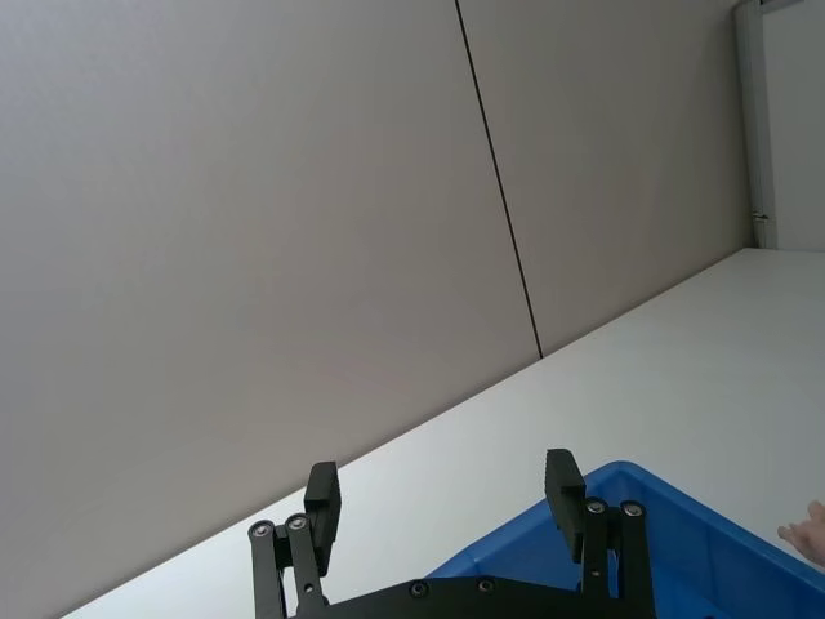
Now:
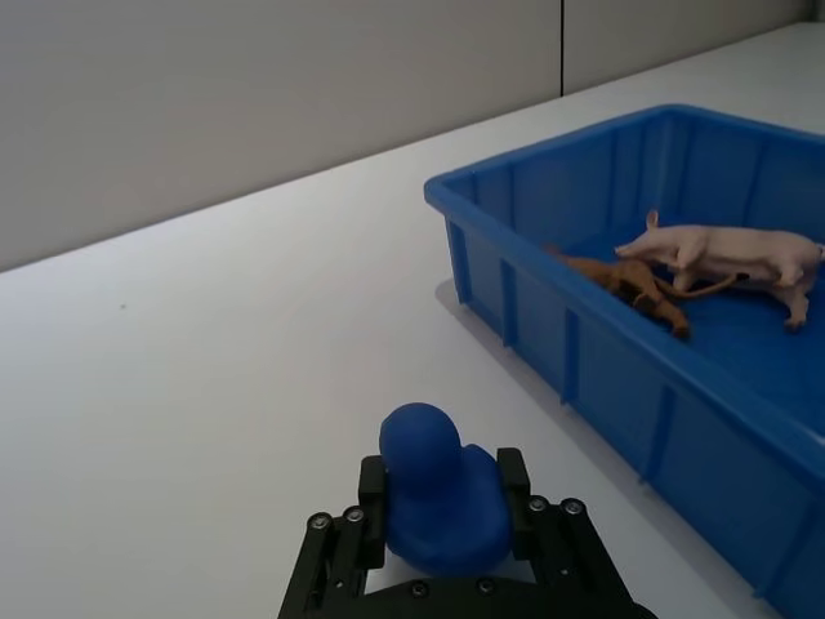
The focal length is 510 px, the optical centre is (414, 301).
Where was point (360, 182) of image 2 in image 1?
[358, 498]
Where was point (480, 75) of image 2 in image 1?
[461, 360]
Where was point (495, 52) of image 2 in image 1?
[472, 339]
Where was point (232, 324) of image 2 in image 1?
out of view
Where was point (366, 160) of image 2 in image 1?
[365, 462]
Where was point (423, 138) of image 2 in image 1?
[417, 425]
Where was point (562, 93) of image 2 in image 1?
[541, 355]
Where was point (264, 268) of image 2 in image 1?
out of view
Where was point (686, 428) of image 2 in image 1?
out of view
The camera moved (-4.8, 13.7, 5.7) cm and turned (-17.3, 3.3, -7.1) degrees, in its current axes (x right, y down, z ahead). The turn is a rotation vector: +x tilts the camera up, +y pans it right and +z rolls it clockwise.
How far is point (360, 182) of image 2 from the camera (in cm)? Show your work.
Same point in image 1: (358, 498)
Lens distortion: small
With the camera's turn undone = (358, 498) rotated by (17.3, -3.3, 7.1) degrees = (319, 327)
Shift in y = 327 - 182 = 145 px
Pixels from centre = 327 - 301 = 26 px
Depth = (focal length * move down - pixels from centre * move ahead) / shift = (510 * 13.7 - 26 * 5.7) / 145 = (6987 - 148.2) / 145 = 6838.8 / 145 = 47.2 cm
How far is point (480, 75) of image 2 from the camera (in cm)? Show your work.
Same point in image 1: (461, 360)
Lens distortion: small
With the camera's turn undone = (461, 360) rotated by (17.3, -3.3, 7.1) degrees = (434, 209)
Shift in y = 209 - 75 = 134 px
Pixels from centre = 209 - 301 = -92 px
Depth = (focal length * move down - pixels from centre * move ahead) / shift = (510 * 13.7 - (-92) * 5.7) / 134 = (6987 - (-524.4)) / 134 = 7511.4 / 134 = 56.1 cm
